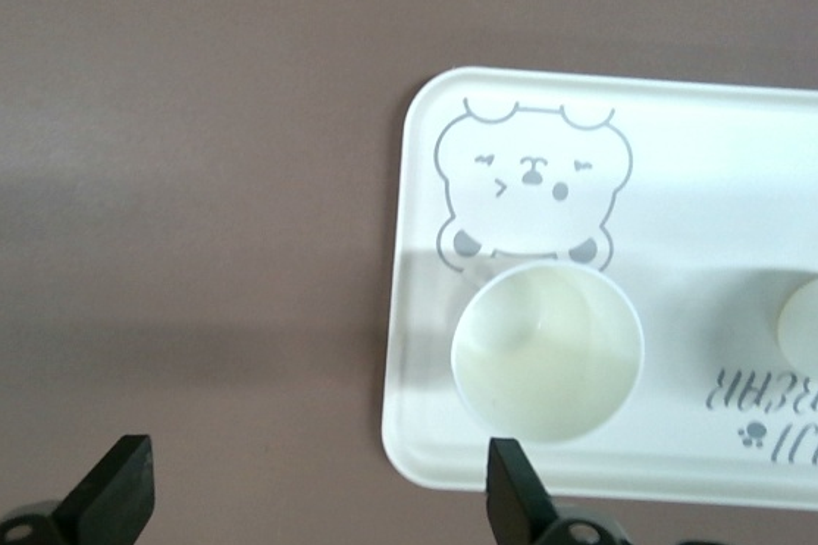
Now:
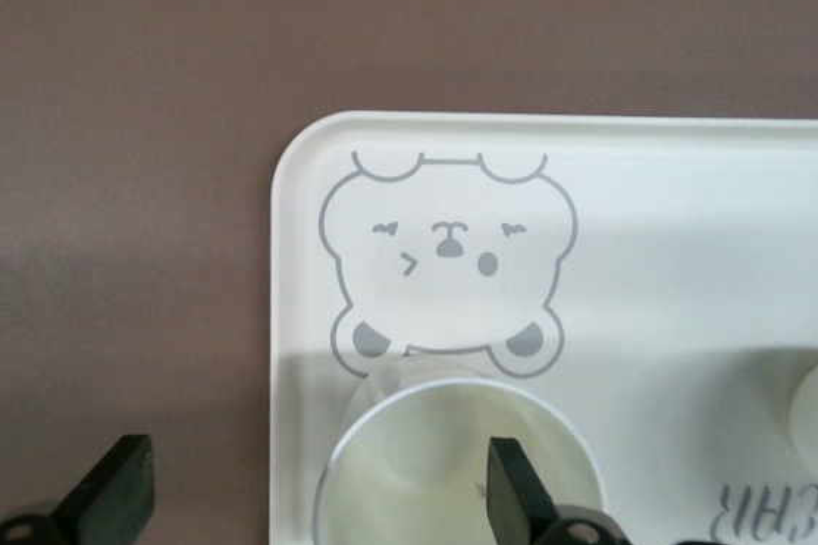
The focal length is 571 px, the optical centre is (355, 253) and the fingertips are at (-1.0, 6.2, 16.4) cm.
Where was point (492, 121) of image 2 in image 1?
[576, 80]
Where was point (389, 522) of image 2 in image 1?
[475, 375]
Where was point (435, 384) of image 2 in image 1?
[524, 273]
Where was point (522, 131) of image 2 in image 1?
[598, 89]
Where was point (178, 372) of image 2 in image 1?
[320, 261]
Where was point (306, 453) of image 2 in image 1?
[412, 325]
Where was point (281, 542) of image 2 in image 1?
[391, 388]
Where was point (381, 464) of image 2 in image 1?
[468, 337]
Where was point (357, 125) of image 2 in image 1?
[471, 78]
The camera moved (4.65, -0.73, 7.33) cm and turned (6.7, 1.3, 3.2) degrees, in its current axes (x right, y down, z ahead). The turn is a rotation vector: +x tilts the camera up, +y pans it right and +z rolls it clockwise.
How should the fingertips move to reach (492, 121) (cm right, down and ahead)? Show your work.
Match in image 1: (576, 80)
Lens distortion: small
With the camera's turn undone = (576, 80) rotated by (-6.7, -1.3, -3.2) degrees = (547, 141)
Shift in x = 547 - 492 = 55 px
Pixels from centre = 547 - 355 = 192 px
Depth = (focal length · move right - pixels from centre · move ahead) / shift = (571 · 4.65 - 192 · 7.33) / 55 = (2655.15 - 1407.36) / 55 = 1247.79 / 55 = 22.7 cm
Right of the camera = (x - centre x) · depth / focal length = (492 - 355) · 22.7 / 571 = 5.4 cm
Down from the camera = (y - centre y) · depth / focal length = (121 - 253) · 22.7 / 571 = -5.2 cm
Offset = (right, down, depth) - fingertips = (5.4, -5.2, 22.7) - (-1.0, 6.2, 16.4) = (6.4, -11.4, 6.3) cm
Between the fingers? no
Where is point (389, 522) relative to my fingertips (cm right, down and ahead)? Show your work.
Match in image 1: (475, 375)
Lens distortion: small
With the camera's turn undone = (475, 375) rotated by (-6.7, -1.3, -3.2) degrees = (474, 439)
Shift in x = 474 - 389 = 85 px
Pixels from centre = 474 - 355 = 119 px
Depth = (focal length · move right - pixels from centre · move ahead) / shift = (571 · 4.65 - 119 · 7.33) / 85 = (2655.15 - 872.27) / 85 = 1782.88 / 85 = 21.0 cm
Right of the camera = (x - centre x) · depth / focal length = (389 - 355) · 21.0 / 571 = 1.3 cm
Down from the camera = (y - centre y) · depth / focal length = (522 - 253) · 21.0 / 571 = 9.9 cm
Offset = (right, down, depth) - fingertips = (1.3, 9.9, 21.0) - (-1.0, 6.2, 16.4) = (2.3, 3.7, 4.6) cm
Between the fingers? no
